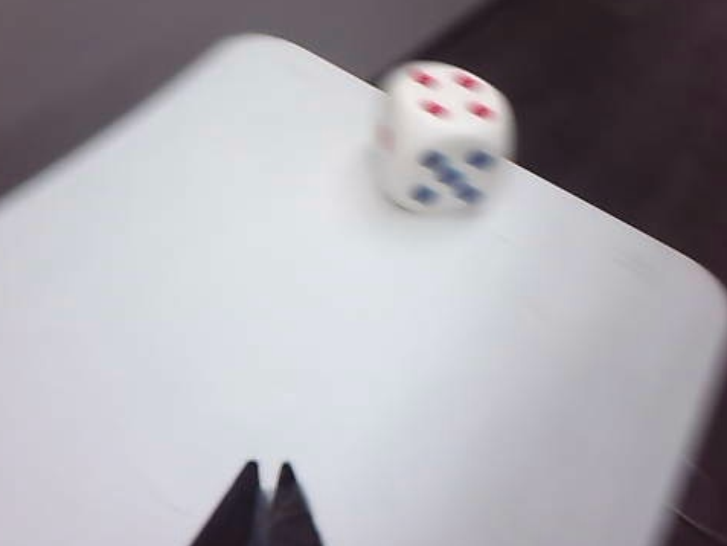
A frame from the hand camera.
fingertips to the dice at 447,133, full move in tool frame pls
It's 8.3 centimeters to the right, 10.0 centimeters down and 36.9 centimeters forward.
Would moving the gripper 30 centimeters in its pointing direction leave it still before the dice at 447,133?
Yes.
